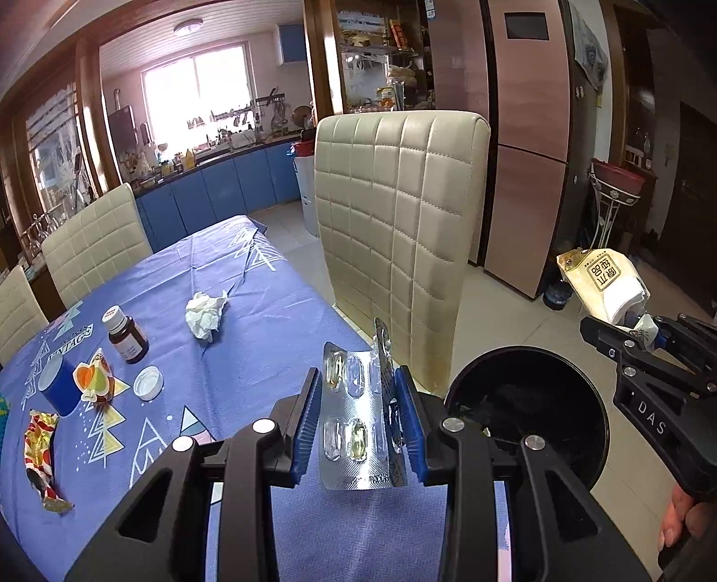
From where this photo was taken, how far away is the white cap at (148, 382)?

0.22 meters

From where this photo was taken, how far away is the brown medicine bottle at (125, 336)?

0.24 meters

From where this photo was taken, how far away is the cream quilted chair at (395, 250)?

0.44 meters

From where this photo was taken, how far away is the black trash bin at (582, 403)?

0.26 meters

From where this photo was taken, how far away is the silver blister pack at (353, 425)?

0.11 meters

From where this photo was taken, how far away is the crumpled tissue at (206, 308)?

0.27 meters

